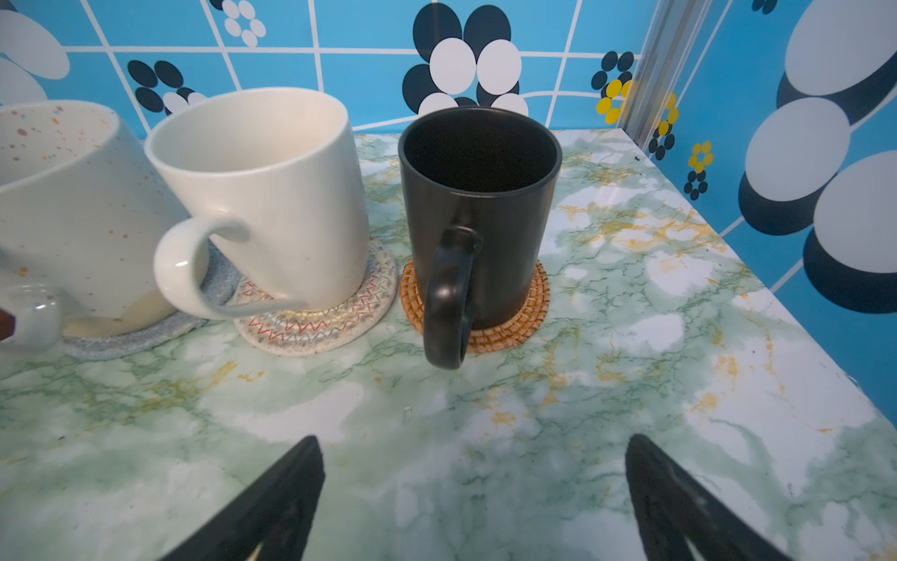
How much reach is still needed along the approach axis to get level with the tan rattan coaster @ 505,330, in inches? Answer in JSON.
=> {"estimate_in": 4.1}
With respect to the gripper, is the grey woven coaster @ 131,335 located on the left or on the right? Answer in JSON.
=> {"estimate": "left"}
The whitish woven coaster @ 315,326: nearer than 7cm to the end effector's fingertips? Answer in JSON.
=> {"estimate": false}
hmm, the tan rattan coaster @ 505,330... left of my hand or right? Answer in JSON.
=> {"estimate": "right"}
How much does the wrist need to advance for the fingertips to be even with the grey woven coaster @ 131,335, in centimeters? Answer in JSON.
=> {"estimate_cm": 8.8}
